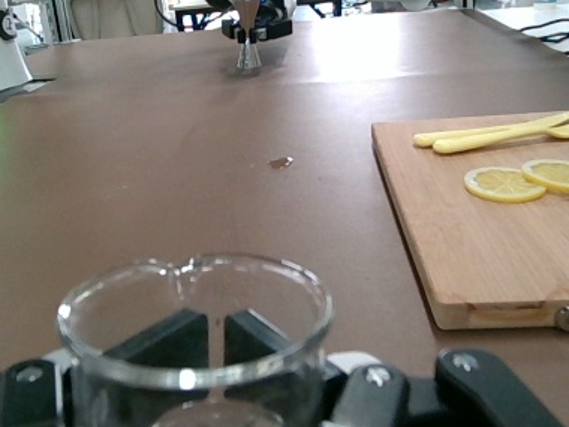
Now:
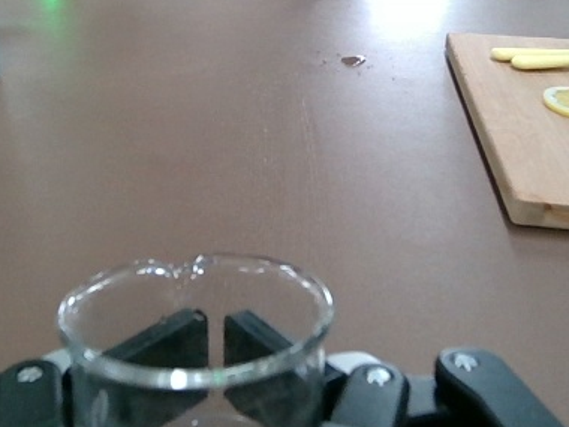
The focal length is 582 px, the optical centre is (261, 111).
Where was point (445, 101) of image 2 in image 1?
[371, 196]
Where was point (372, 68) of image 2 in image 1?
[298, 169]
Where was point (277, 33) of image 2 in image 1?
[206, 142]
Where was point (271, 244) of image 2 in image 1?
hidden
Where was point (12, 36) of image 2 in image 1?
out of view
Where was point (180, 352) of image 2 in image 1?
on the gripper
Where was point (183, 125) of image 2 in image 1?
[99, 256]
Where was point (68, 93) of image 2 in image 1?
out of view
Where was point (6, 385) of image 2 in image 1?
on the gripper
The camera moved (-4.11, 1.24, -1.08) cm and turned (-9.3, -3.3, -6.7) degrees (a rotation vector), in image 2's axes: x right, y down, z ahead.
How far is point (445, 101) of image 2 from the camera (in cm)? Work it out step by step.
Match in image 1: (371, 196)
Lens distortion: small
With the camera's turn undone = (371, 196) rotated by (9.3, 3.3, 6.7) degrees = (399, 116)
Shift in x = 399 - 445 = -46 px
Pixels from centre = 399 - 261 = 138 px
Depth = (focal length × move right - pixels from centre × move ahead) / shift = (582 × (-4.11) - 138 × (-1.08)) / (-46) = (-2392.02 - (-149.04)) / (-46) = -2242.98 / (-46) = 48.8 cm
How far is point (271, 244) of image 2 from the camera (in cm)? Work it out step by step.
Match in image 1: hidden, so can't triangulate
Depth ≈ 31.6 cm
